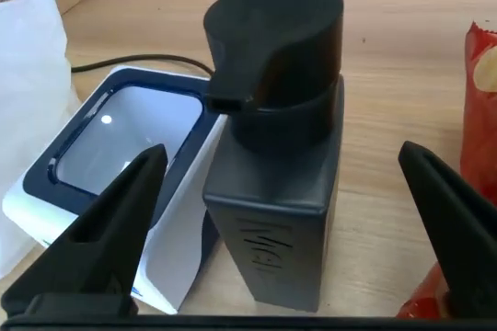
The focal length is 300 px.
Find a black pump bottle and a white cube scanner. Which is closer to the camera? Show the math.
Black pump bottle: pixel (273, 37), depth: about 6.9 cm
White cube scanner: pixel (142, 110), depth: about 19.5 cm
Comparison: 6.9 < 19.5
Closer: black pump bottle
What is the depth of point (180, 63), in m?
0.345
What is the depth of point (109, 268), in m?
0.076
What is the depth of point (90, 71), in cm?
35.1
